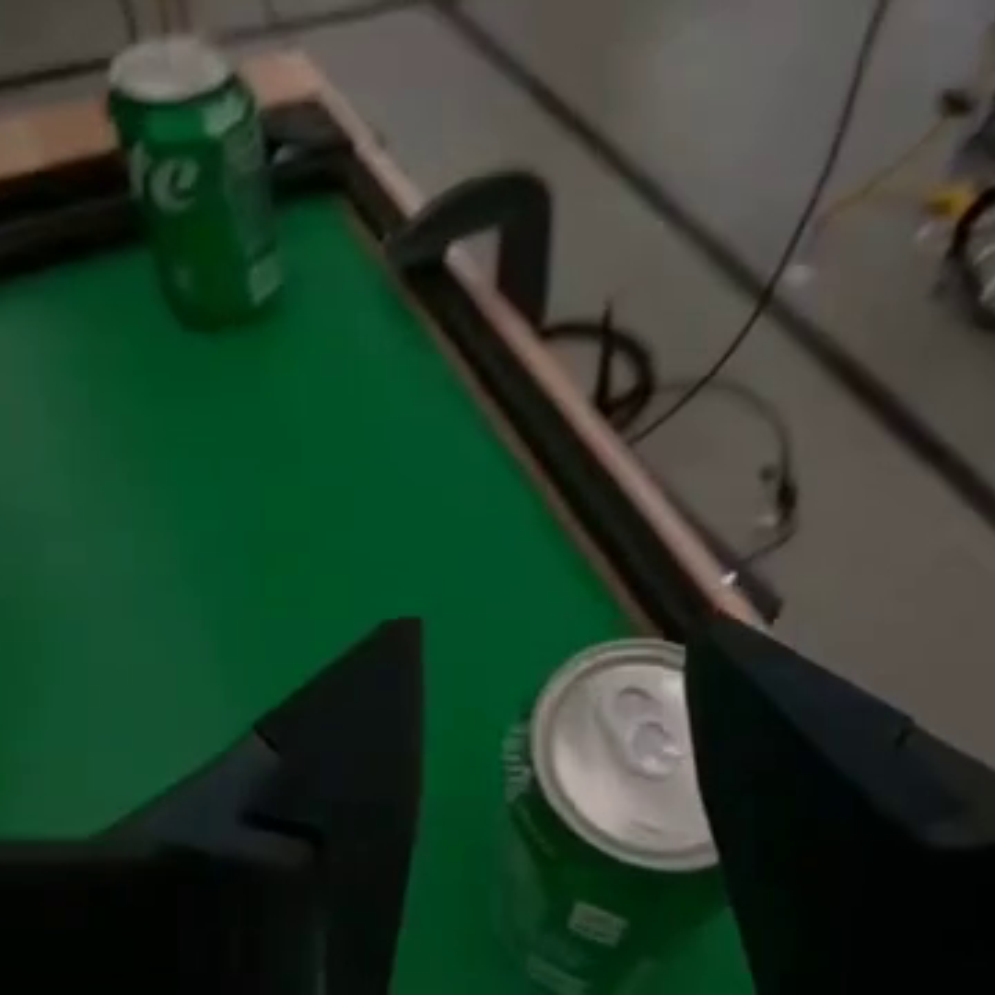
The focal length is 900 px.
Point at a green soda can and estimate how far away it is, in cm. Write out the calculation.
Pixel: (181, 98)
Endpoints: (134, 197), (264, 161)
Size in the image = sqrt((264 - 134)^2 + (197 - 161)^2) = 135 px
Actual size: about 6.2 cm
Distance = focal length * actual size / size in the image = 900 * 6.2 / 135 = 41.3 cm
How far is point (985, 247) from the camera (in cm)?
190.2
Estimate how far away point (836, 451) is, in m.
1.59
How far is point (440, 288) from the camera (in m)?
0.47
